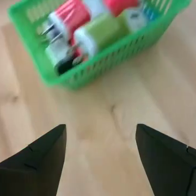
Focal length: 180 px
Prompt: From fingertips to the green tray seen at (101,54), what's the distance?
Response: 67 mm away.

